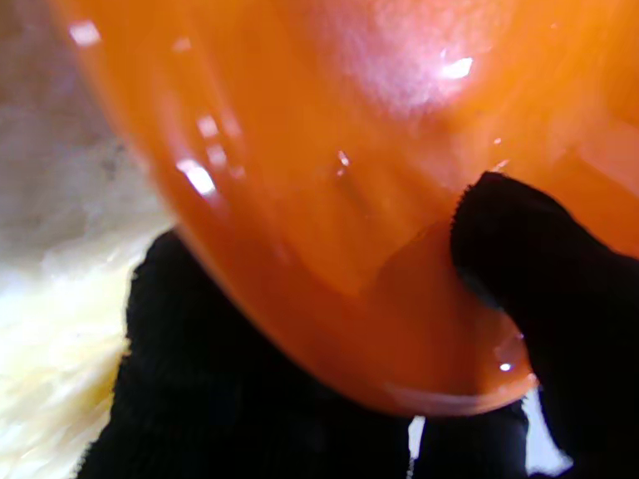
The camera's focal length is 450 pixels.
The photo places the surface at column 12, row 231 at a depth of 0.112m.
The distance from the camera to the surface at column 84, row 313 exceeds that to the surface at column 22, row 1 by 0.071m.
The depth at the surface at column 33, row 167 is 0.104m.
Seen from the camera, the surface at column 62, row 237 lies at a depth of 0.123m.
Along the camera's viewing axis, the surface at column 149, row 232 is 0.144m out.
Looking through the camera, the surface at column 28, row 246 is about 0.118m away.
